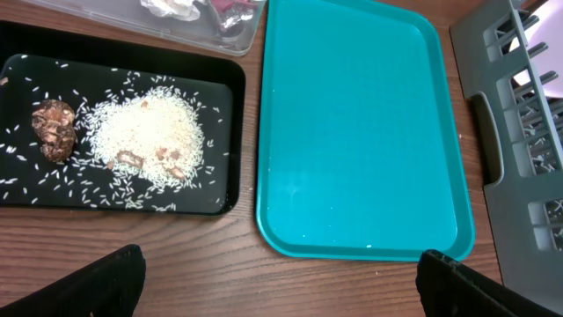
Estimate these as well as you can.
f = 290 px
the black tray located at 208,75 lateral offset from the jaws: 0.092m left
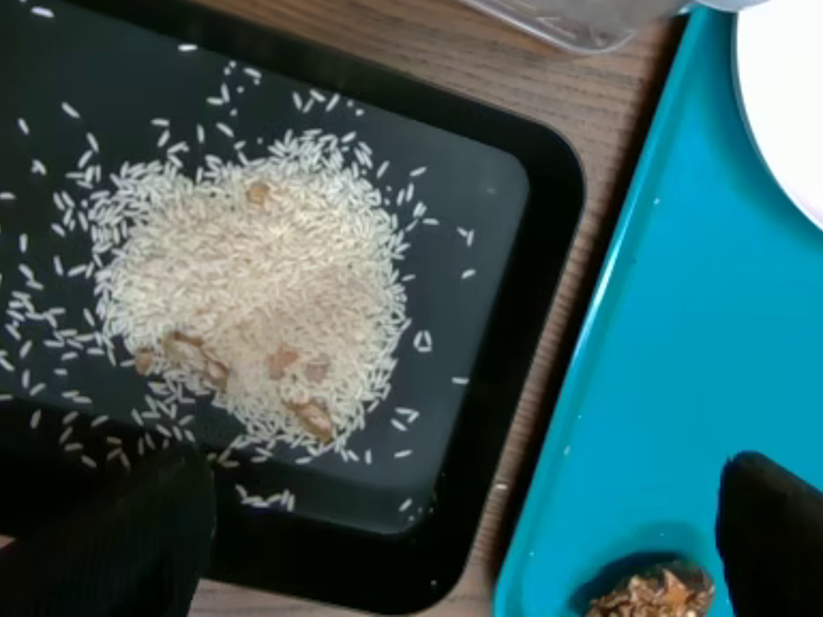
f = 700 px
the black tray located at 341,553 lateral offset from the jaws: 0.050m left
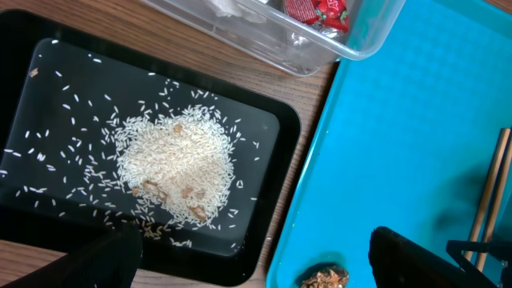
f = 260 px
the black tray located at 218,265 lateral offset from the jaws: 0.041m left
